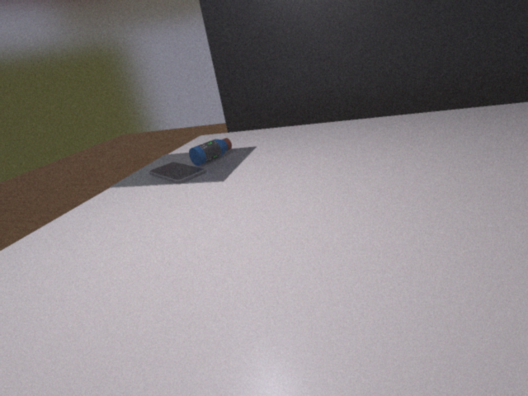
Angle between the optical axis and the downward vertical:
66°
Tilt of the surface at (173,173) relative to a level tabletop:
0°
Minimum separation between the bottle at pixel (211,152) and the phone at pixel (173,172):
1.5 cm
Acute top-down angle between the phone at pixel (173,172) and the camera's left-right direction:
46°
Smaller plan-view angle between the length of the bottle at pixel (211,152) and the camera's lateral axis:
47°
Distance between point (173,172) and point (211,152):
9.7 cm
